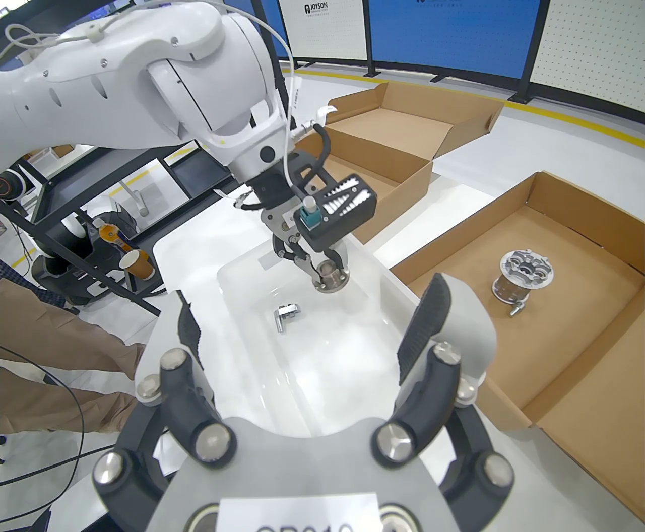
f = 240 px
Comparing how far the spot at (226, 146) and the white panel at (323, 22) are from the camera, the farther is the white panel at (323, 22).
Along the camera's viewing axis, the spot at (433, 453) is 25 centimetres out.
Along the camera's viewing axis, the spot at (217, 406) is 33 centimetres out.
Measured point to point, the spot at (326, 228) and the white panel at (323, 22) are 301 centimetres apart.
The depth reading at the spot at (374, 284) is 36 centimetres.
